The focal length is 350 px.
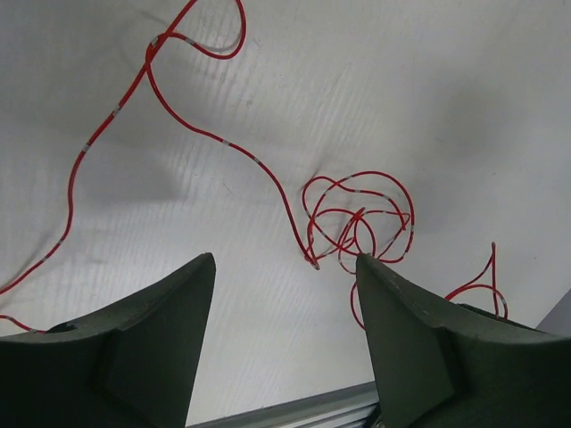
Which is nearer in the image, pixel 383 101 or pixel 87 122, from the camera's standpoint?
pixel 87 122

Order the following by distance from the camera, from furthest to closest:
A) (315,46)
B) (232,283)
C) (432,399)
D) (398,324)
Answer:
(232,283)
(315,46)
(398,324)
(432,399)

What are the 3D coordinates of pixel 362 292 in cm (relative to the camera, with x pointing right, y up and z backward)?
(3.0, -2.9, -13.8)

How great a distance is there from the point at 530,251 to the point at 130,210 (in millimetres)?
428

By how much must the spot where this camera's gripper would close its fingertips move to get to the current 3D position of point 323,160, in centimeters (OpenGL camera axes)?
(2.1, 4.9, -4.3)

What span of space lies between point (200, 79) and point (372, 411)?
0.454 metres

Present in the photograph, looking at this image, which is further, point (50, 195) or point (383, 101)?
point (383, 101)

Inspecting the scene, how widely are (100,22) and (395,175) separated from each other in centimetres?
17.6

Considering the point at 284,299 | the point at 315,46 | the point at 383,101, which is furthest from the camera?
the point at 284,299

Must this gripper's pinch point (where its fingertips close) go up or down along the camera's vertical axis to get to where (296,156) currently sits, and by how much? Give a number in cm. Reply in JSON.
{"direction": "up", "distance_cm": 5.0}

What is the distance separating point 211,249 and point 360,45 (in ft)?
0.419

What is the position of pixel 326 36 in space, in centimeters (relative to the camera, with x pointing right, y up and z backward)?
(1.8, 8.2, -15.6)

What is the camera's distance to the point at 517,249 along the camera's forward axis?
0.377 metres

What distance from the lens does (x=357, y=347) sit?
0.332 m

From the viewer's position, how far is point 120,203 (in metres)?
0.154

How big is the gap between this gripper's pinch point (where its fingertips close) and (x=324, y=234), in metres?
0.080

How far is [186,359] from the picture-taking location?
10.9 cm

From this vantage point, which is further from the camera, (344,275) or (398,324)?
(344,275)

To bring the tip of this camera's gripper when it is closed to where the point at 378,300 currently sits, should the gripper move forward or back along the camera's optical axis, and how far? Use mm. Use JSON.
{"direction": "back", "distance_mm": 35}

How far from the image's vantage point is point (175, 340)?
0.100m

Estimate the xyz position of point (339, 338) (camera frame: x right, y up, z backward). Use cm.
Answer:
(4.6, -10.4, -30.7)

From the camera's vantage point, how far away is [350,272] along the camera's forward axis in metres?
0.260

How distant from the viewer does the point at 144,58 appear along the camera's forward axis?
0.129 m

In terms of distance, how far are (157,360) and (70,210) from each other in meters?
0.093

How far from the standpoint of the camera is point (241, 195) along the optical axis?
0.181 meters

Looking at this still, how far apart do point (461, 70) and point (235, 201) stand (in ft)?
0.499

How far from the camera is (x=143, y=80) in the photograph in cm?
13.3
